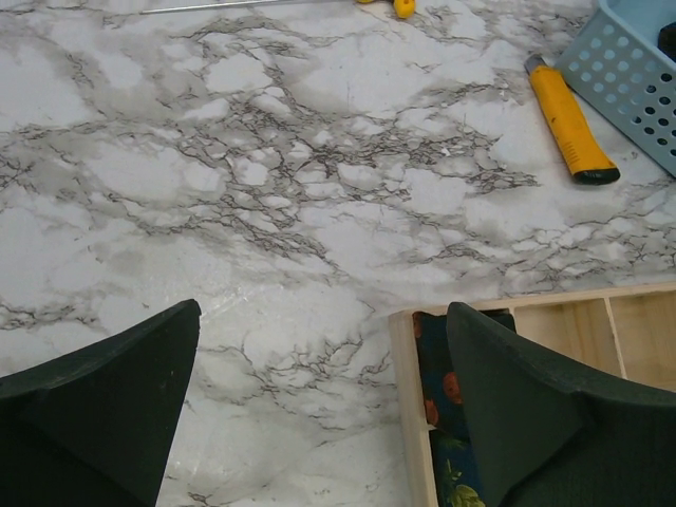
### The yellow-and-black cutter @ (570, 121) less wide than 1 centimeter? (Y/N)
N.

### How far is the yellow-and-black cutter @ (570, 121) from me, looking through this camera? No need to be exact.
37 centimeters.

